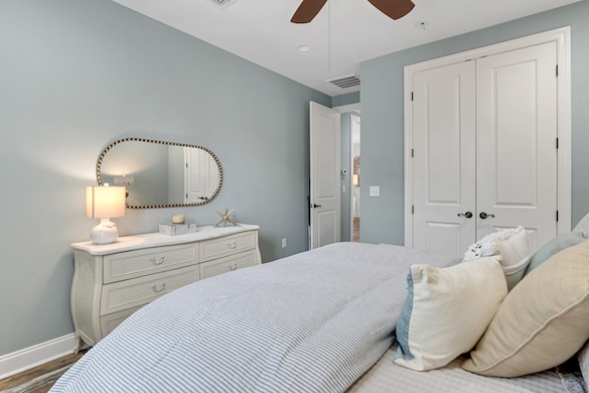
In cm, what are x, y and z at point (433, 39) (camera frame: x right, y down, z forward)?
(142, -160, 305)

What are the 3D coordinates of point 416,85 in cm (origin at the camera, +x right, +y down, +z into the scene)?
(130, -119, 318)

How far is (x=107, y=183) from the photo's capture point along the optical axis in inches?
96.0

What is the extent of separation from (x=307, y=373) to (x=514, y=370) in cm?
54

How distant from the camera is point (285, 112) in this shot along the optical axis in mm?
4126

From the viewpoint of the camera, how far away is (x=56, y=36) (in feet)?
7.24

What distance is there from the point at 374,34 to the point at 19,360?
12.6ft

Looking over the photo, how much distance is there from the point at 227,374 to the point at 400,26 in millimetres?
3124

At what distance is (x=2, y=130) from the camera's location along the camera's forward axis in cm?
199

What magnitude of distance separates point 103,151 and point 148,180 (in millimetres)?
417

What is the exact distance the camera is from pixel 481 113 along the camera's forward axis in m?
2.83

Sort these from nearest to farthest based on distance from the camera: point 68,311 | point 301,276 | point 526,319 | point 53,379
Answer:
1. point 526,319
2. point 301,276
3. point 53,379
4. point 68,311

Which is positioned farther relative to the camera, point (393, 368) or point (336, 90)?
point (336, 90)

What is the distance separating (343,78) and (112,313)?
3653 millimetres

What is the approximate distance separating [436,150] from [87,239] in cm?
325

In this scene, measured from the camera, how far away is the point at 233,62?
3.43 m

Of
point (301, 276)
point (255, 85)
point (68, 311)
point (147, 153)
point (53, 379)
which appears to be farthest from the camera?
point (255, 85)

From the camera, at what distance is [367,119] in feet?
11.6

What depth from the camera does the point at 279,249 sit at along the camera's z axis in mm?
4035

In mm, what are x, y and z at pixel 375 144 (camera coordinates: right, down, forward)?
(943, -603, 3481)

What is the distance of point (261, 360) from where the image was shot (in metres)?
0.77

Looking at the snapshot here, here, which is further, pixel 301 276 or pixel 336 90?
pixel 336 90

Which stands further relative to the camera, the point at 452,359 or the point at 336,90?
the point at 336,90
